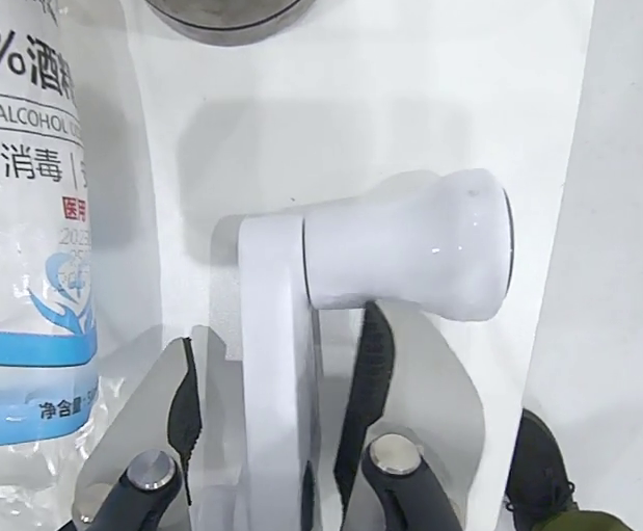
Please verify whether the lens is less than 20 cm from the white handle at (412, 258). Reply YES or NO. YES.
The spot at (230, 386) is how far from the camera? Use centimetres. It's 12.5 cm away.
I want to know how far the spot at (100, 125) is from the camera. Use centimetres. It's 12.1 cm away.
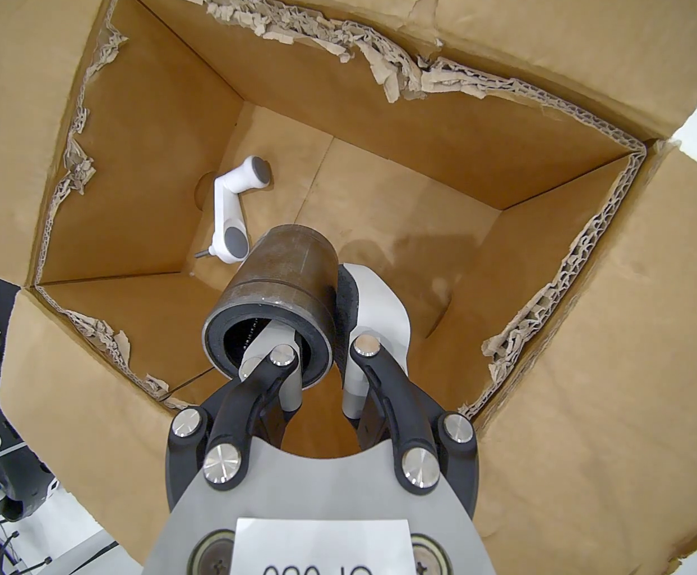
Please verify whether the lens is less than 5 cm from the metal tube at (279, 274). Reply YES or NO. NO.
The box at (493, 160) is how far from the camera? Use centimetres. It's 16.6 cm away.
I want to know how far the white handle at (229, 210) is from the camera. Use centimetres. It's 27.4 cm away.
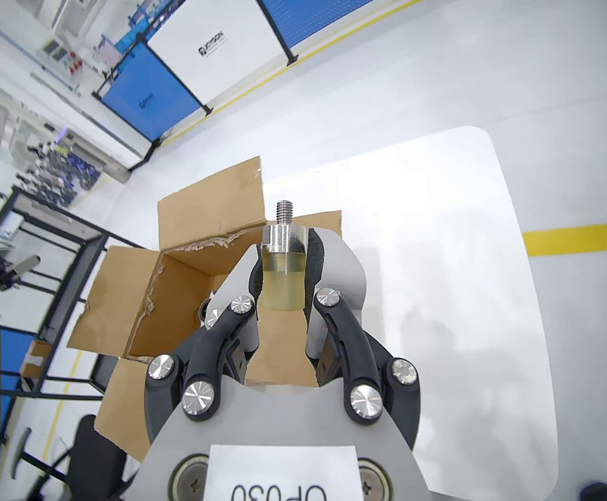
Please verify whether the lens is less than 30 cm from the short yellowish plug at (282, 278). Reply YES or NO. YES.
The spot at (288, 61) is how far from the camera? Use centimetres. It's 241.5 cm away.
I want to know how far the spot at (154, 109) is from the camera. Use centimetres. It's 323.4 cm away.
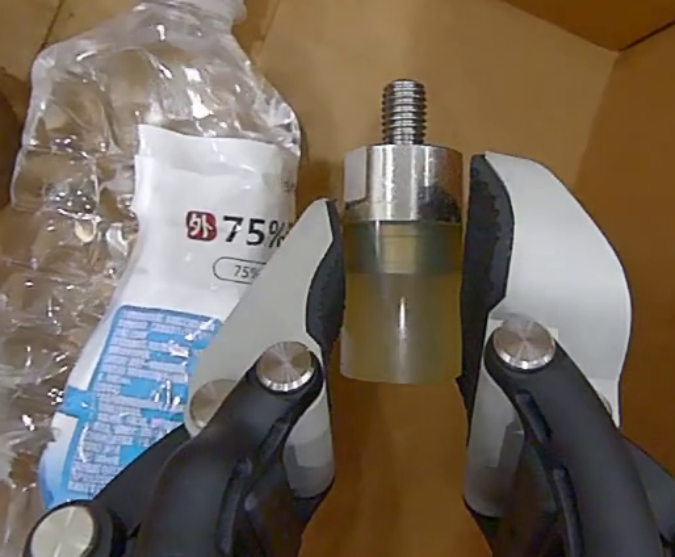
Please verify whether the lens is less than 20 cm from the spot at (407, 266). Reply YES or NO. YES.
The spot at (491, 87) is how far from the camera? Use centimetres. It's 20.4 cm away.
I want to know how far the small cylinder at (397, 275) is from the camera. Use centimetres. It's 12.1 cm away.
